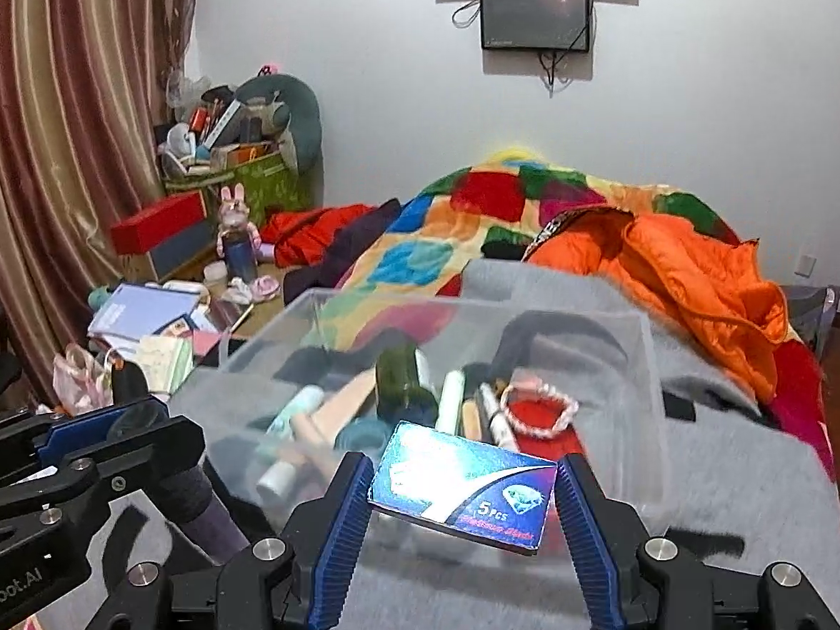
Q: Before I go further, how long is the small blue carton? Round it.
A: 5 cm
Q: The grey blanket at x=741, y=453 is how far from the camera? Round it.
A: 26 cm
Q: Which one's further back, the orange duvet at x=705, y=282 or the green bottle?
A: the orange duvet
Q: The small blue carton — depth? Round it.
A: 11 cm
